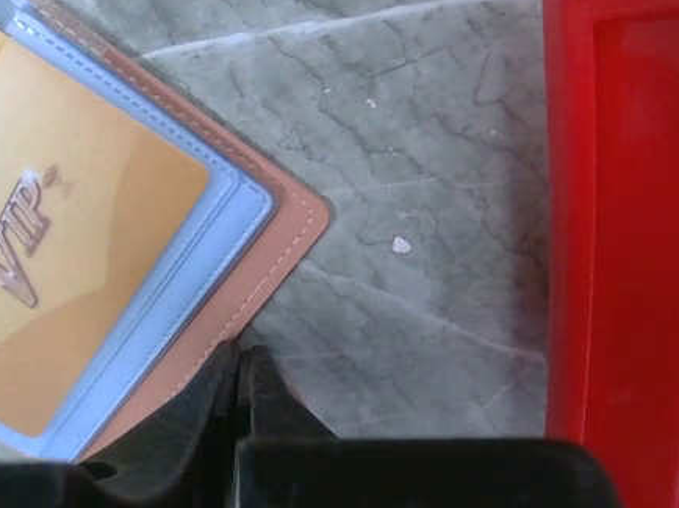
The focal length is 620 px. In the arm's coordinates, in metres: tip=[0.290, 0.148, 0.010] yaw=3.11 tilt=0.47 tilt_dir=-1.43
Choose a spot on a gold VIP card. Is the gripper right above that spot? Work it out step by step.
Gold VIP card: pixel (38, 203)
Where the gripper would land: (255, 341)
Gap right in the picture ≈ -0.044 m
Gap up in the picture ≈ 0.039 m
Picture right, in the arm's axes = (cos(yaw), sin(yaw)) = (cos(3.11), sin(3.11)) = (-1.000, 0.032)
Picture up, in the arm's axes = (-sin(yaw), cos(yaw)) = (-0.032, -1.000)
Move = gap right · picture right + gap up · picture up = -0.044 · (-1.000, 0.032) + 0.039 · (-0.032, -1.000) = (0.043, -0.040) m
Goal = tip + move = (0.290, 0.148) + (0.043, -0.040) = (0.333, 0.108) m
Length of the move = √(0.043² + (-0.040)²) = 0.059 m
Lined up (within 0.02 m)? 0.059 ≥ 0.02, so no
